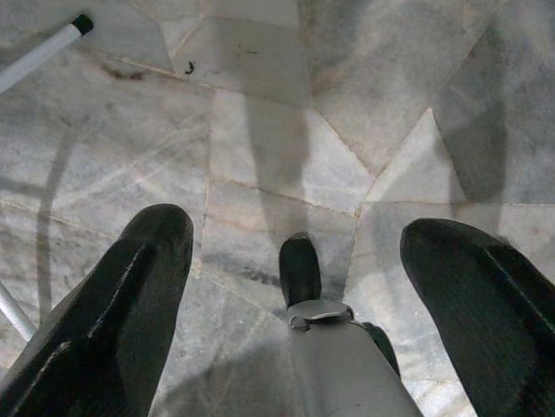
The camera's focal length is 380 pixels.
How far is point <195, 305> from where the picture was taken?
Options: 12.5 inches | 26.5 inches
26.5 inches
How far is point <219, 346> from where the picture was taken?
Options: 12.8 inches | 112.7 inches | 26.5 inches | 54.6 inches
26.5 inches
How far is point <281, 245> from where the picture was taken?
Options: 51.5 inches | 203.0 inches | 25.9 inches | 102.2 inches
25.9 inches
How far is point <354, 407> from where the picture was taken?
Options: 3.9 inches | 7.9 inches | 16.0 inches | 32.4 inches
7.9 inches
